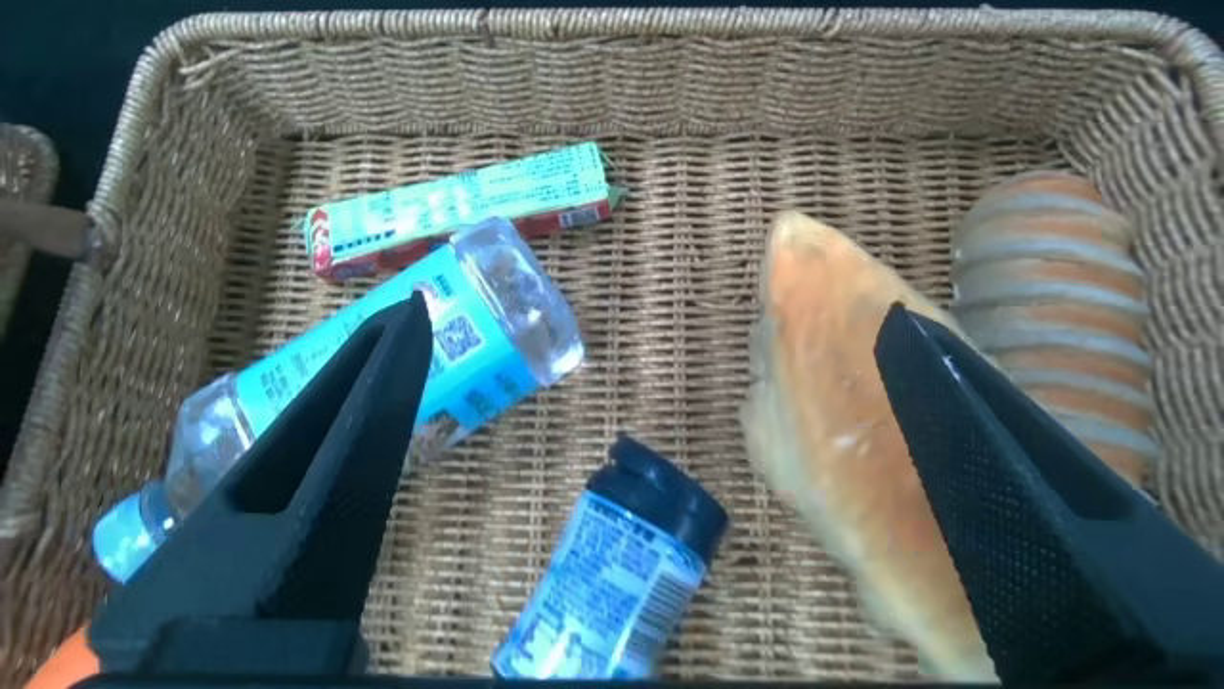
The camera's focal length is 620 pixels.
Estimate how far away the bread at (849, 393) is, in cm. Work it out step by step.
Physical span ≈ 12.5 cm
Edges: (831, 229), (876, 620)
Span in the image = √((876 - 831)² + (620 - 229)²) = 394 px
Depth = focal length · physical span / span in the image = 620 · 12.5 / 394 = 19.7 cm
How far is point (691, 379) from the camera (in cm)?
25.5
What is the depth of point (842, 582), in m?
0.230
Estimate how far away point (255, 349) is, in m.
0.267
